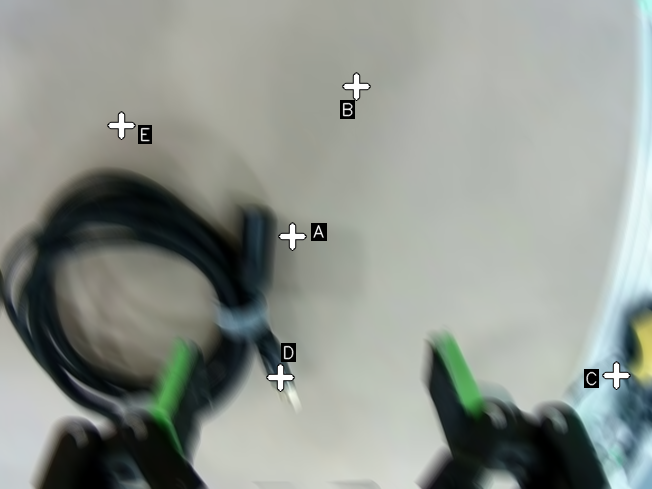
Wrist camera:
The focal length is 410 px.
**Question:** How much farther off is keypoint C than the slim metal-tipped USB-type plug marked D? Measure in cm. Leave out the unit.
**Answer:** 29.7

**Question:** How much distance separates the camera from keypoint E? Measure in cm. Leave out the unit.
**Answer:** 15.1

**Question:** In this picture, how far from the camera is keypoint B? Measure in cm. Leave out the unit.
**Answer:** 15.9

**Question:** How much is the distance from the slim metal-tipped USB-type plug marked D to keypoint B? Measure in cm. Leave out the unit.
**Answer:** 13.2

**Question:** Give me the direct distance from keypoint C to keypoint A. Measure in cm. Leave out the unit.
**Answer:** 57.7

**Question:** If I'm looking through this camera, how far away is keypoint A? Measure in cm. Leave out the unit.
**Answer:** 17.8

